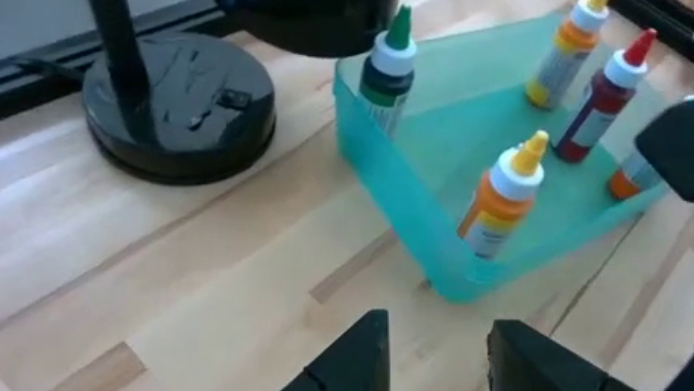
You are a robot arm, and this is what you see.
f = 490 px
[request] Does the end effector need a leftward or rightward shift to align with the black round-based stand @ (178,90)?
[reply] Left
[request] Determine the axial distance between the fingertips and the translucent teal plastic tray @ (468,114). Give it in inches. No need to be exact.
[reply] 14 inches
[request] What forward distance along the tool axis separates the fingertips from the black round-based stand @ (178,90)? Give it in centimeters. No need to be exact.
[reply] 26 centimeters
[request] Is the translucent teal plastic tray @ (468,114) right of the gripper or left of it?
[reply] Right
